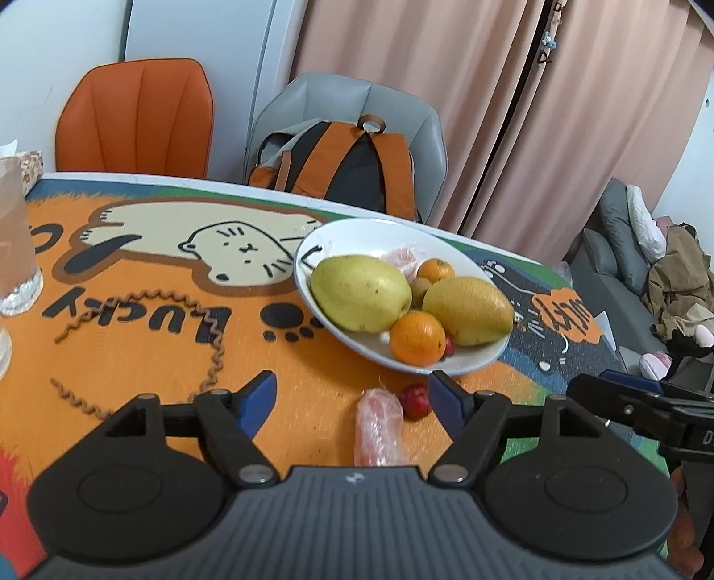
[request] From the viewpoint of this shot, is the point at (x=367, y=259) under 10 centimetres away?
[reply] No
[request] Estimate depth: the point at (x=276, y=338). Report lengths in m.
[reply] I'd estimate 0.256 metres.
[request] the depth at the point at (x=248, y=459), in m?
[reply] It's 0.063 metres away.
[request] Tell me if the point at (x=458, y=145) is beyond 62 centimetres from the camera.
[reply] Yes
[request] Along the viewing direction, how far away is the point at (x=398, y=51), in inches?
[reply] It's about 43.5 inches away.
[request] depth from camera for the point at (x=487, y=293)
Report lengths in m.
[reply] About 0.256 metres.
